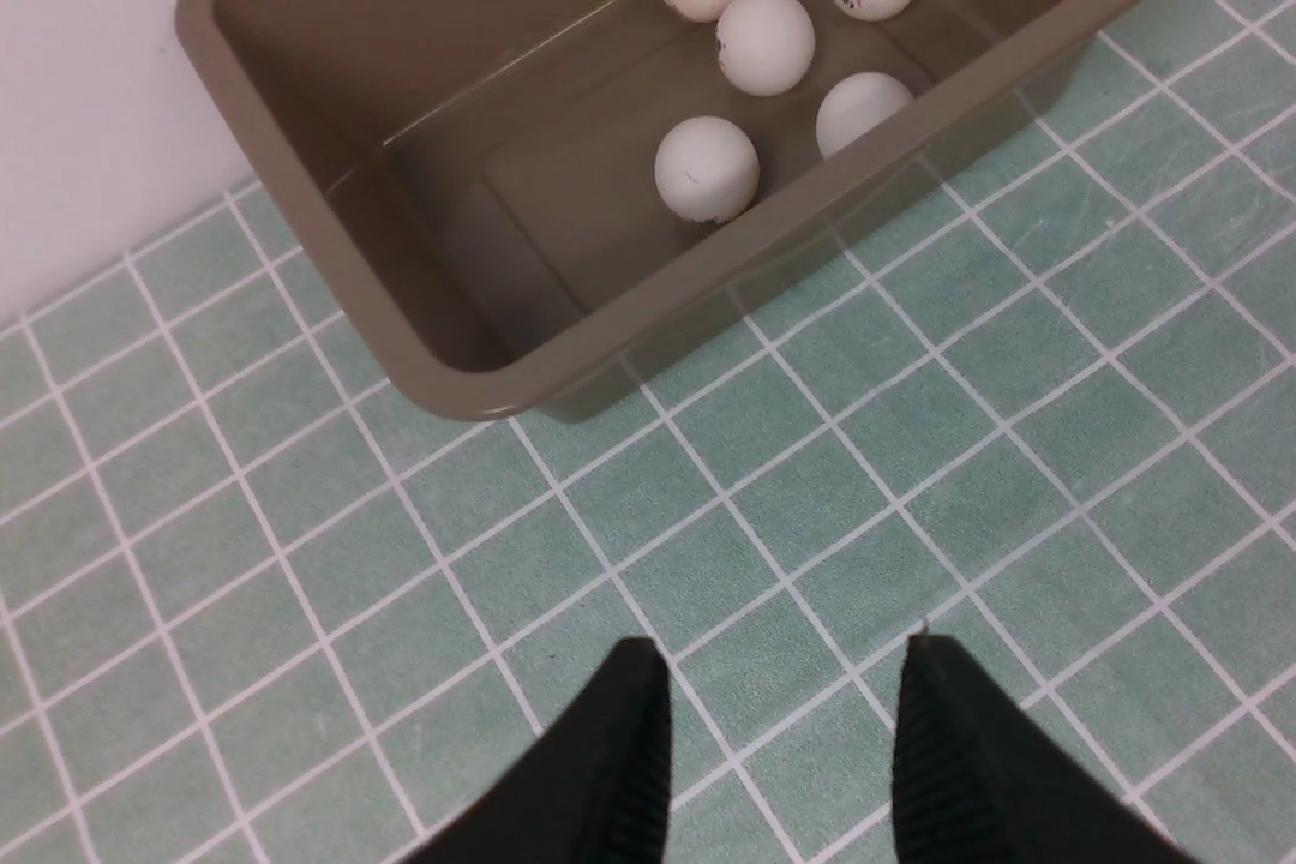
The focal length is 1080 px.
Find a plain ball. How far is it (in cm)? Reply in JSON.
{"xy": [767, 37], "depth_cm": 42.6}
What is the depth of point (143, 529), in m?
0.41
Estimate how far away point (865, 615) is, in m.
0.37
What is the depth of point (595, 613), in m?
0.38
